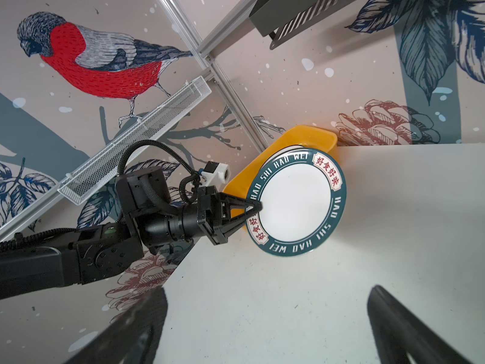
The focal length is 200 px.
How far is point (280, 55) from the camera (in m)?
0.557
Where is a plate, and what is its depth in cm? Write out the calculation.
Position in the image: (297, 186)
Edges: (296, 255), (297, 148)
Apparent size = sqrt((297 - 296)^2 + (255 - 148)^2) = 107 px
True size ≈ 17.4 cm
Depth = focal length * true size / apparent size = 200 * 17.4 / 107 = 32.5 cm
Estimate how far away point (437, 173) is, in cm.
39.4
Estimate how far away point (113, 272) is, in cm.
29.5
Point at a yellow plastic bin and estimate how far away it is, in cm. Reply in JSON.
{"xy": [303, 135], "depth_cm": 67.7}
